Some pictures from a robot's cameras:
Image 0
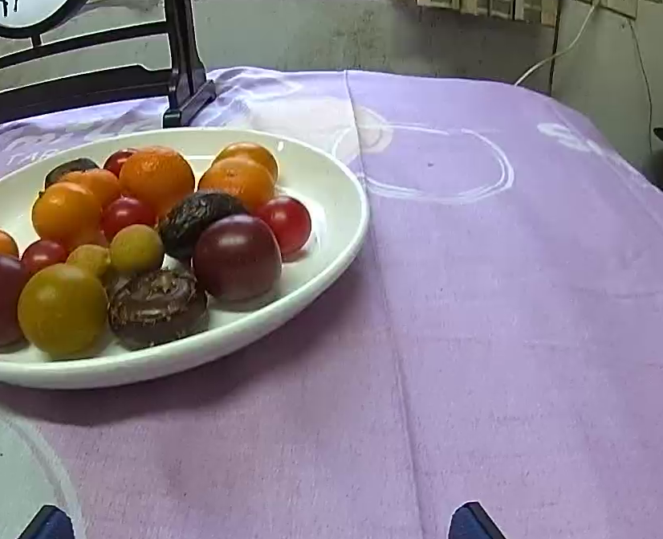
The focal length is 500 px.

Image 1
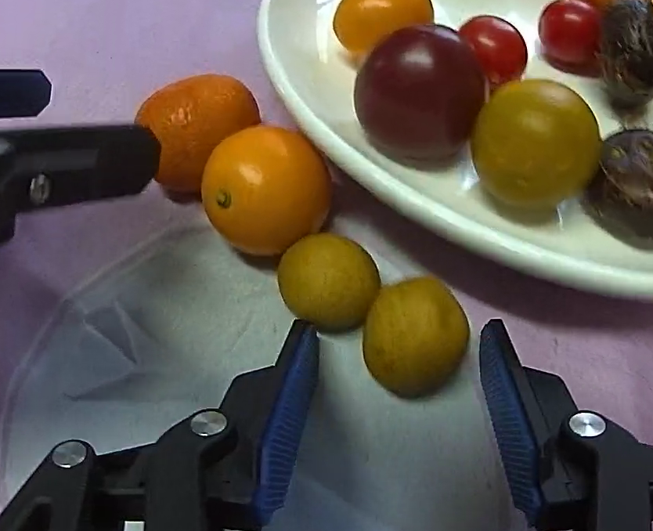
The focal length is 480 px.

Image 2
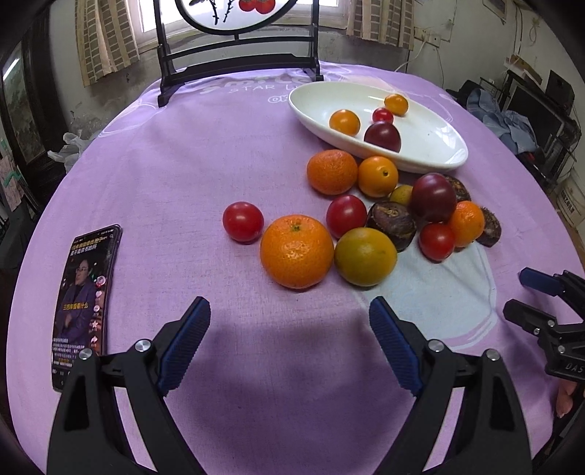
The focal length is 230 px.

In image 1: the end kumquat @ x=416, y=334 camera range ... 0.108 meters.
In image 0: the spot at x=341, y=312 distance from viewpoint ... 0.227 meters.
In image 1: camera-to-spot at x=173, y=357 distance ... 0.134 meters.
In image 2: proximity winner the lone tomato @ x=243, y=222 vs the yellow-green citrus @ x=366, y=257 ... The yellow-green citrus.
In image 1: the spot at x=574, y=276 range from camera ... 0.096 meters.
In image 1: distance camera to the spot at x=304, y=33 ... 0.172 meters.
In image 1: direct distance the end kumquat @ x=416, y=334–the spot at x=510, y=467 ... 0.037 meters.
